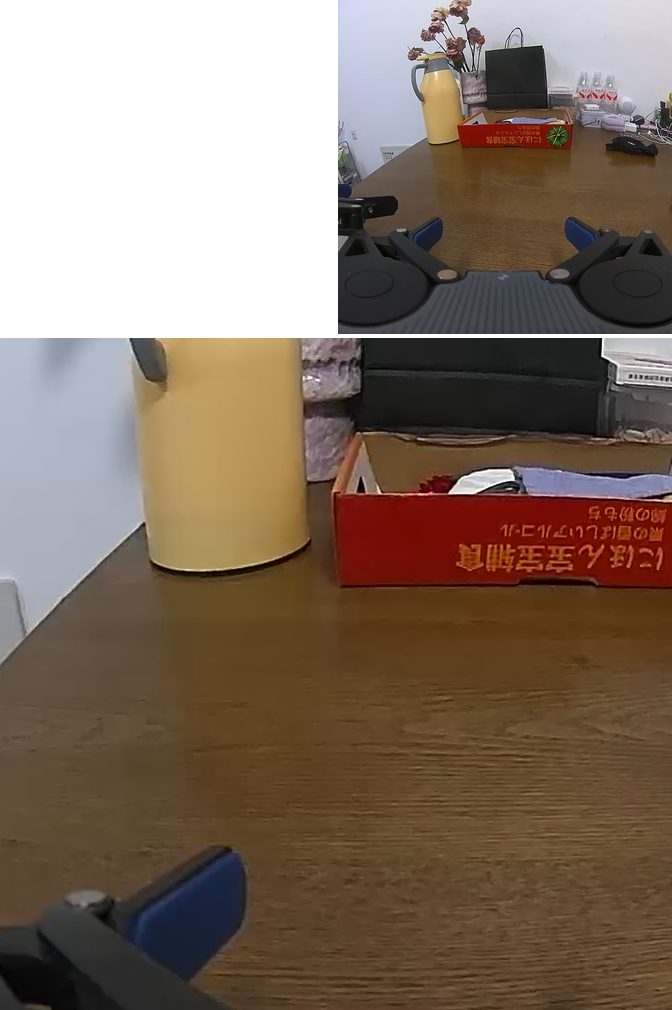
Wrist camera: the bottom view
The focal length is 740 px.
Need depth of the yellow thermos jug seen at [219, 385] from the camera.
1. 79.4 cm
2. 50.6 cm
2
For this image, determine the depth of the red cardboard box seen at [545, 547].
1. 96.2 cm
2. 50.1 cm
2
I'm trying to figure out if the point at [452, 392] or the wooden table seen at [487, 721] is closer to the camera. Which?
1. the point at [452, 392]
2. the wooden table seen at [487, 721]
2
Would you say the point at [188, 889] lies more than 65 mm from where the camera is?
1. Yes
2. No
1
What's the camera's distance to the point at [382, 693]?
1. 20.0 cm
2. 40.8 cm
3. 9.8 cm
2
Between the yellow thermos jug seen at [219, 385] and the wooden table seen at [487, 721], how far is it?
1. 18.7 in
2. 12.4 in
2
